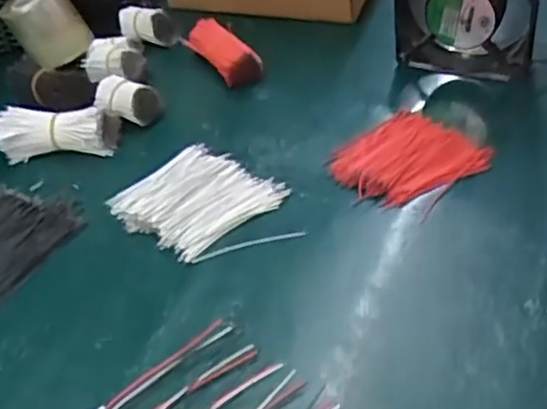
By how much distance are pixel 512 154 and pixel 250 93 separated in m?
0.241

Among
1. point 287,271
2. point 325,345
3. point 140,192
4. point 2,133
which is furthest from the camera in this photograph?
point 2,133

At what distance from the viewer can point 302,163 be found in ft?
1.786

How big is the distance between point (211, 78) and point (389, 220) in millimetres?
246

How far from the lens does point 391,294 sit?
1.399 feet

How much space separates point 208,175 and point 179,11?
304 mm

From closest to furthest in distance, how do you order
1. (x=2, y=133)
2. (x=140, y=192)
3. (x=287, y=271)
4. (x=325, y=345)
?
(x=325, y=345) → (x=287, y=271) → (x=140, y=192) → (x=2, y=133)

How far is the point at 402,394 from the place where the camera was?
0.376 metres

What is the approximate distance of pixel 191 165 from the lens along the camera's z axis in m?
0.537

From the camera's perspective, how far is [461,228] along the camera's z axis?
46.3 centimetres

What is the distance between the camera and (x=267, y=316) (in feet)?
1.419

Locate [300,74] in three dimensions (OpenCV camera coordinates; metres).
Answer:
(0.026, -0.122, 0.628)

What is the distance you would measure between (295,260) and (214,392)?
0.365ft

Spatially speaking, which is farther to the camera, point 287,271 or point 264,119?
point 264,119

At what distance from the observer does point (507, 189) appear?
48.4 cm

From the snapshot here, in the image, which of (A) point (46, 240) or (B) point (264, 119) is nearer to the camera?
(A) point (46, 240)

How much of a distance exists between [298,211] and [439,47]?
0.223 meters

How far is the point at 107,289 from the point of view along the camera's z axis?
470 millimetres

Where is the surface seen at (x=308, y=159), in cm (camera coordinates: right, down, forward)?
(2.9, -3.7, 54.7)

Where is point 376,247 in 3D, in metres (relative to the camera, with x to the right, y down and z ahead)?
(0.071, 0.029, 0.463)

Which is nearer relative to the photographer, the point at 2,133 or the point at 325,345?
the point at 325,345

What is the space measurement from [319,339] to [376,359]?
0.038 meters

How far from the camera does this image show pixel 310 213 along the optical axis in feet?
1.641
